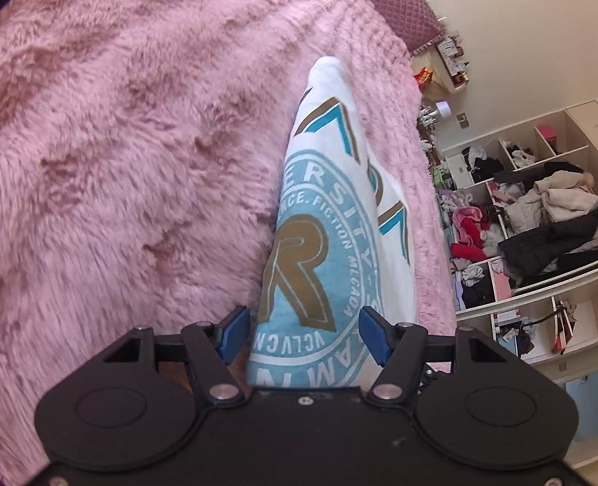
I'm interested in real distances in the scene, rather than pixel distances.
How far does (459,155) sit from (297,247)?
2.81 metres

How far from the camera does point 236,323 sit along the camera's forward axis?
0.11 metres

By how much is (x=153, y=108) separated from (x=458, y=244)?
216.9 centimetres

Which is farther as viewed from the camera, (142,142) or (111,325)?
(142,142)

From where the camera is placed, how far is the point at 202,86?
0.565ft

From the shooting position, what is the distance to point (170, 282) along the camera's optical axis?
125mm

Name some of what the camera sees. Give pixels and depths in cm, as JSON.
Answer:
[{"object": "fluffy pink blanket", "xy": [131, 168], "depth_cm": 11.9}, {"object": "small white shirt", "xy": [329, 209], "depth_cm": 18.3}, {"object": "cluttered nightstand", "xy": [445, 71], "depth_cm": 158.4}]

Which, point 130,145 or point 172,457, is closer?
point 172,457

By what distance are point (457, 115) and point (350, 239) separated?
8.536 feet

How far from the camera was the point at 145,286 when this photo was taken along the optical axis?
112 millimetres

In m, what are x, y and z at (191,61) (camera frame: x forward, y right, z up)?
(0.168, -0.089, 0.141)

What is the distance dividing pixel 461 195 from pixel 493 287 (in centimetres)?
92.7

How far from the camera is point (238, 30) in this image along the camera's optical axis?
0.22m

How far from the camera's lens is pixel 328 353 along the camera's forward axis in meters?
0.14

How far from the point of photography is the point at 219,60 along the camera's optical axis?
0.19 metres

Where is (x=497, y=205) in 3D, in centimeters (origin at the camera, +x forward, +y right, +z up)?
(189.6, 156.7, 32.5)

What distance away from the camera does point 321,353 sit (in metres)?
0.13

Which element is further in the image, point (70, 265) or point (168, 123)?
point (168, 123)
